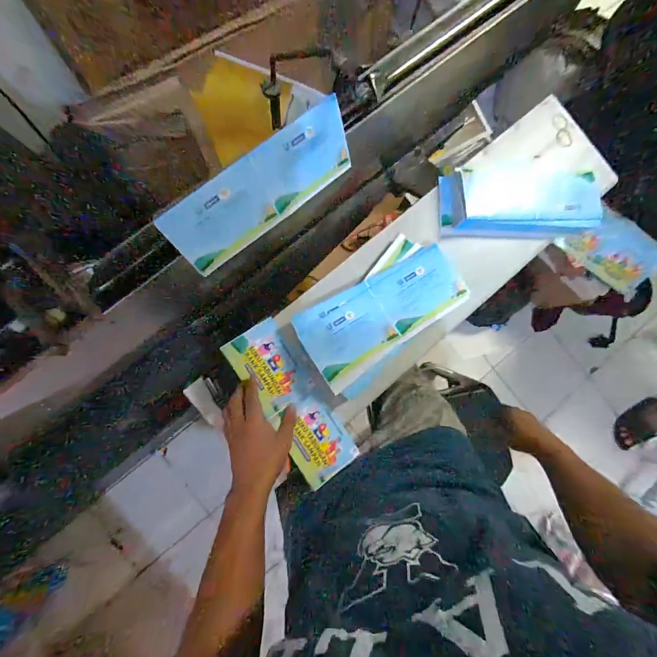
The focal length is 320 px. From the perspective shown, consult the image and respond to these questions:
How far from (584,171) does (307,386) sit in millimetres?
737

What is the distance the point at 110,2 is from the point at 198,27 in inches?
7.30

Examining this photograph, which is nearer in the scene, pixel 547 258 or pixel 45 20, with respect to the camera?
pixel 45 20

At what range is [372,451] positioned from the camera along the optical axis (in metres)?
0.591

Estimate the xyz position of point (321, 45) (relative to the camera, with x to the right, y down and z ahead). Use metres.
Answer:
(-0.018, -0.769, 0.878)

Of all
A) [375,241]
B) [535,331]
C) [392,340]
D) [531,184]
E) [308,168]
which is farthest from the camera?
[535,331]

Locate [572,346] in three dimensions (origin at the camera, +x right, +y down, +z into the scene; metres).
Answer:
(1.051, 0.078, 1.392)

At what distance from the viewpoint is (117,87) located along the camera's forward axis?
75.9 cm

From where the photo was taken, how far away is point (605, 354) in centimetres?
138.4

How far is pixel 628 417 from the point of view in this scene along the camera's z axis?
4.325 ft

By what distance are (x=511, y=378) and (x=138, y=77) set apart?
1565 mm

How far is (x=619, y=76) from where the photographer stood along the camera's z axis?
1.019 m

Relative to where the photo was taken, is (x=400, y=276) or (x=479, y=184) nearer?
(x=400, y=276)

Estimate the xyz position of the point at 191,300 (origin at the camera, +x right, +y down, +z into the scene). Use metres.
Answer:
(-0.242, -0.049, 0.569)

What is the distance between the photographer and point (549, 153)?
688 millimetres

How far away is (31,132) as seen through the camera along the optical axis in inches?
24.67

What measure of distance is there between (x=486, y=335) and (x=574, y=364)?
17.96 inches

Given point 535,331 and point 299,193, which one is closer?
point 299,193

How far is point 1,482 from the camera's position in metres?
0.517

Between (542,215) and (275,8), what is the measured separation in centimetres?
81.7

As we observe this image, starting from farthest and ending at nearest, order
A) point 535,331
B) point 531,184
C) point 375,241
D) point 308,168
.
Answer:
point 535,331 > point 531,184 > point 375,241 > point 308,168

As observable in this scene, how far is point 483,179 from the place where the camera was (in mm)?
740

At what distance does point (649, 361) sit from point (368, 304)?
1.531m
